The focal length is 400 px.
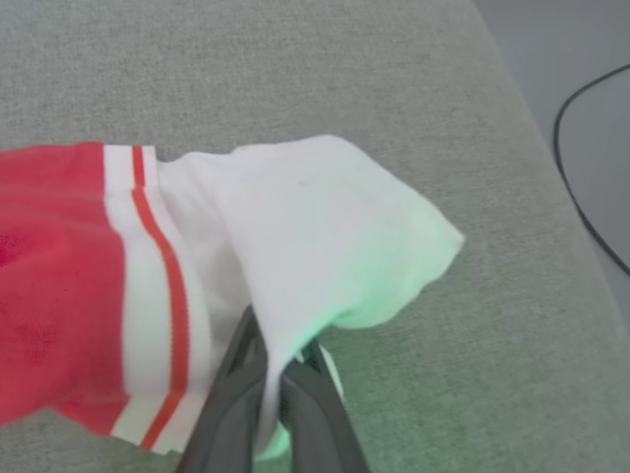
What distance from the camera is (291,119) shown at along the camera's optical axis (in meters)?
0.179

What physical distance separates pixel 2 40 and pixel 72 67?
0.129ft

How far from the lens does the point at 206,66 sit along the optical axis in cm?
17.9

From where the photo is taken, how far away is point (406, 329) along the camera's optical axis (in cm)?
16.3

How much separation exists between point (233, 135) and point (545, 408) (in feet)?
0.539

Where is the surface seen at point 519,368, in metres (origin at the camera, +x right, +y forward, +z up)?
(0.079, 0.165, -0.052)

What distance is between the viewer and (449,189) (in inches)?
7.14

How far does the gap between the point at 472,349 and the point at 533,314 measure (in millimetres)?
30

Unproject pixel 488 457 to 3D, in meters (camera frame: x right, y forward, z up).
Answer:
(0.063, 0.152, -0.081)

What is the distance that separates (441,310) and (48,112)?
0.611 ft

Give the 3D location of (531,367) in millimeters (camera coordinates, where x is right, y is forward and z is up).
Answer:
(84, 165, -51)

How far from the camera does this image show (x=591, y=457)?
0.156 metres

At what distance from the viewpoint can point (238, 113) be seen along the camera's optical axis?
0.175 m

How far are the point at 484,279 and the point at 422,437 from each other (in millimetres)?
68

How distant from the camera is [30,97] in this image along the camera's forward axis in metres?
0.162

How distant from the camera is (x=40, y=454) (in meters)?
0.130

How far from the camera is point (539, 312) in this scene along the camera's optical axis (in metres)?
0.172
